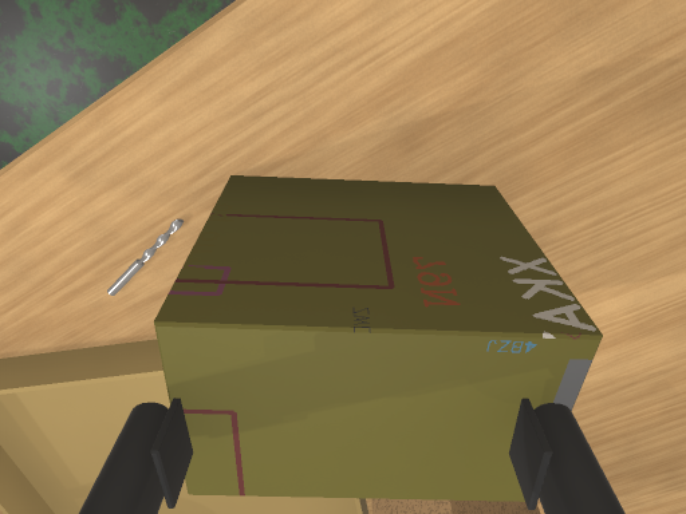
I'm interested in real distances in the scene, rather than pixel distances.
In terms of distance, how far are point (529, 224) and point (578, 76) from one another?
61mm

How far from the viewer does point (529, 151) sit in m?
0.191

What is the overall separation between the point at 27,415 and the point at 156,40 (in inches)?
38.39

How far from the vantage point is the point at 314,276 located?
0.133m

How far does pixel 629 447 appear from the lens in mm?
285

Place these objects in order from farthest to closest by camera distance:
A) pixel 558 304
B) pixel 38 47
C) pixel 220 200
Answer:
1. pixel 38 47
2. pixel 220 200
3. pixel 558 304

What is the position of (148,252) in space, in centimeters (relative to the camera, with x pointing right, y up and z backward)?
(-8.5, 0.2, -21.0)

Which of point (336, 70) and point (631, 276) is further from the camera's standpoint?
point (631, 276)

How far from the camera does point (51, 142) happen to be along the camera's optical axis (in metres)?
0.188

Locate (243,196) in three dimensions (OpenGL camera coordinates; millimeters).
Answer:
(-37, 23, -177)

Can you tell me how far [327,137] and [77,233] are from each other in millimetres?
118

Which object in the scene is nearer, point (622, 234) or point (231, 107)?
point (231, 107)

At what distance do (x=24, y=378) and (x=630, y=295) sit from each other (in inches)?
11.45

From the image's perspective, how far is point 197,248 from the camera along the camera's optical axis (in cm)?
14.3

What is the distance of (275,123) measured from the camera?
0.606 feet

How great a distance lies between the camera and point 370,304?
0.123 meters

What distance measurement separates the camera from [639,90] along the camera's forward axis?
0.588 ft
